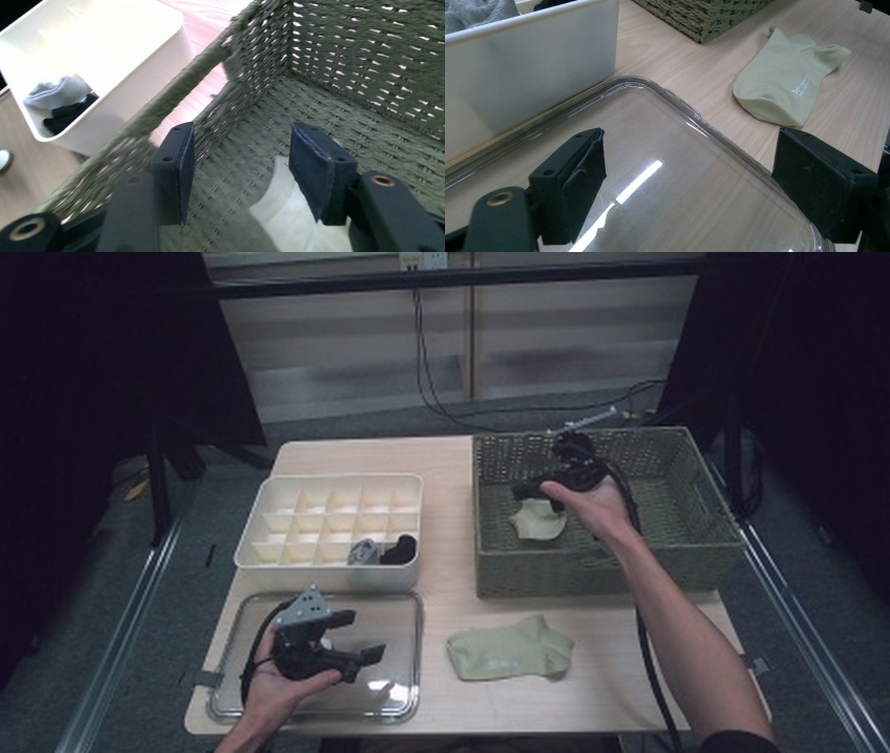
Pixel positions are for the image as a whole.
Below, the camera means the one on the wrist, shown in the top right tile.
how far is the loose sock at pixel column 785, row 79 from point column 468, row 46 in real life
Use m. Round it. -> 0.26 m
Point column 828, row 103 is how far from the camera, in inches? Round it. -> 9 in
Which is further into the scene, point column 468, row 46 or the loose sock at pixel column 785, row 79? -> The loose sock at pixel column 785, row 79
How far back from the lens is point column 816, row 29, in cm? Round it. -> 33 cm
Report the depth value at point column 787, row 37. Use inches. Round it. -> 11 in
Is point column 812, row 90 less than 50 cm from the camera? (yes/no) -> Yes
